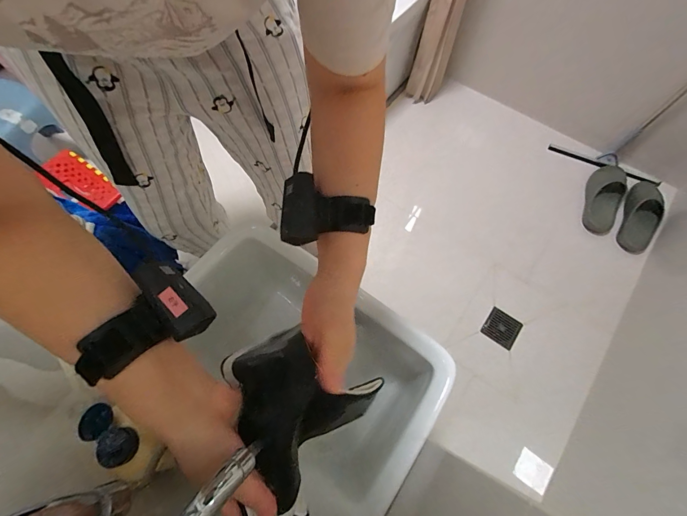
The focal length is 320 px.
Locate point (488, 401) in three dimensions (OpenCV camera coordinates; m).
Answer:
(0.404, 0.399, 0.905)

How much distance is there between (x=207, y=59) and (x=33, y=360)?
0.771m

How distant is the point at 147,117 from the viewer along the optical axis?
0.462 metres

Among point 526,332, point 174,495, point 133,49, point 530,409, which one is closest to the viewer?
point 133,49

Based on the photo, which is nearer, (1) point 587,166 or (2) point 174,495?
(2) point 174,495

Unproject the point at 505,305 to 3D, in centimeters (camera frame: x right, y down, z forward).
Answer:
(49.8, 14.7, 99.8)

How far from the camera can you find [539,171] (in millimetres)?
1187

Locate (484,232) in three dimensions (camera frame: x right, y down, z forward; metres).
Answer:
(0.489, -0.088, 1.128)

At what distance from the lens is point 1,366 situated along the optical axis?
67.0 cm

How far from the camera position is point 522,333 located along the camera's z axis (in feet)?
3.169

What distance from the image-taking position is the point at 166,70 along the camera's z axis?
1.344 feet

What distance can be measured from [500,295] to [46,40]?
1090 millimetres

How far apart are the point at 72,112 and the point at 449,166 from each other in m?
1.071

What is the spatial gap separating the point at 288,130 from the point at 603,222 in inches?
43.30

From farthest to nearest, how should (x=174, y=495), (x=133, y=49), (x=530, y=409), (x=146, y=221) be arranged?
(x=530, y=409) → (x=146, y=221) → (x=174, y=495) → (x=133, y=49)

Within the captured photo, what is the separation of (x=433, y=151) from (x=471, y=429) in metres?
0.914

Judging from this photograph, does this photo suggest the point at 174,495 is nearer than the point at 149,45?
No

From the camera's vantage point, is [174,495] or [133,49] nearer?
[133,49]

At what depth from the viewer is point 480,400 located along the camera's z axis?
36.03 inches

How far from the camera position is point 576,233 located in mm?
1098

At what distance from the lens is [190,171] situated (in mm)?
580

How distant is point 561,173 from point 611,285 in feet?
1.409

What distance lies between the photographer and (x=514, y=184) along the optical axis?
3.865 feet
